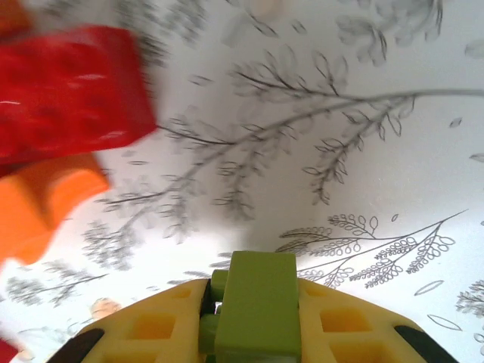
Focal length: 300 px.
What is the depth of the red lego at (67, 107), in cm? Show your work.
Real span ≈ 3.1 cm
Edge pixels: (49, 33), (79, 152)
Apparent span = √((79 - 49)² + (152 - 33)²) = 123 px
Depth = focal length × real span / apparent span = 300 × 3.1 / 123 = 7.6 cm
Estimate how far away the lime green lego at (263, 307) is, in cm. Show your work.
Real span ≈ 1.9 cm
Edge pixels: (221, 307), (299, 307)
Apparent span = 299 - 221 = 78 px
Depth = focal length × real span / apparent span = 300 × 1.9 / 78 = 7.3 cm
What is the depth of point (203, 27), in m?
0.085
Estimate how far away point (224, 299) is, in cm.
7.4
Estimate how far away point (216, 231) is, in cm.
11.2
